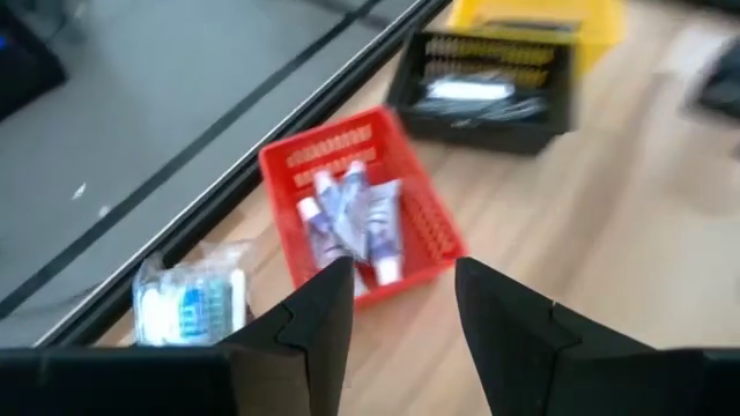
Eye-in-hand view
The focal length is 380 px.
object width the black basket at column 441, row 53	155 millimetres
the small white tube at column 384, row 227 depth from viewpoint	295 millimetres
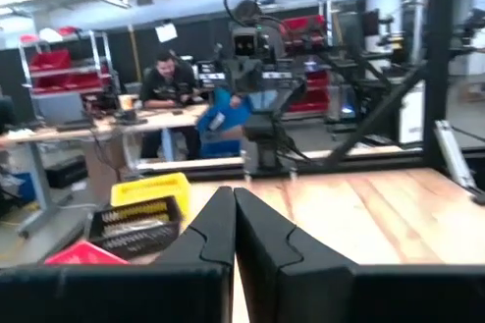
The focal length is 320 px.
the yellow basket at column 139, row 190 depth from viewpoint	698 millimetres
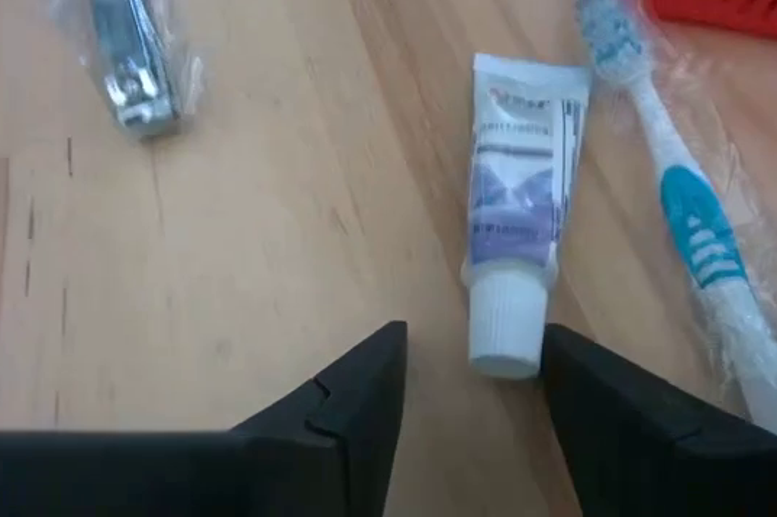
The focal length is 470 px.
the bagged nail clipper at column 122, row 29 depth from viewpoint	143 millimetres
